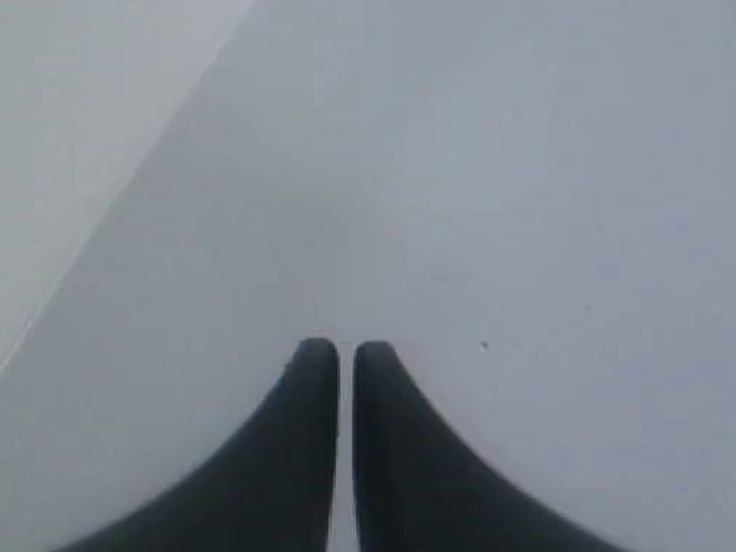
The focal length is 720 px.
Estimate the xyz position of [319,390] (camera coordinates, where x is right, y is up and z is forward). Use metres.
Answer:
(-0.007, -0.016, 0.102)

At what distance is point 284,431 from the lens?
0.286ft

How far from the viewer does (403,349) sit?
472 mm

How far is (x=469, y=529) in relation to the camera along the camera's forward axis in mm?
65

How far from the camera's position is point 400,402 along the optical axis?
9.6 centimetres

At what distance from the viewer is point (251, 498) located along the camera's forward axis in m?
0.070

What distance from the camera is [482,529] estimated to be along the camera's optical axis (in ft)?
0.214

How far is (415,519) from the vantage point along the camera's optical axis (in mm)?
68

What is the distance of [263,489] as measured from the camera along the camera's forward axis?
0.237 ft

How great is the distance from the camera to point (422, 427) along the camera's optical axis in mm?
89
